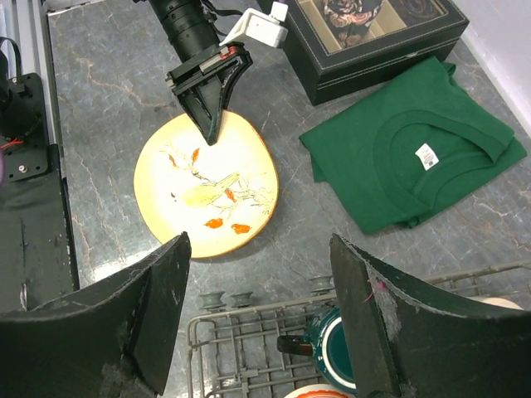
**In the approach direction, what's the distance between the fingertips and the mug seen at (323, 343) in cm?**
1.7 cm

**Give me the side offset to the speckled cream plate seen at (214, 192), measured from the fingertips.
A: left: 6.6 cm
B: right: 6.6 cm**
A

**How far do I need to slide sideways to line up with the dish rack seen at (235, 360)?
A: right: 3.4 cm
B: left: 3.4 cm**
B

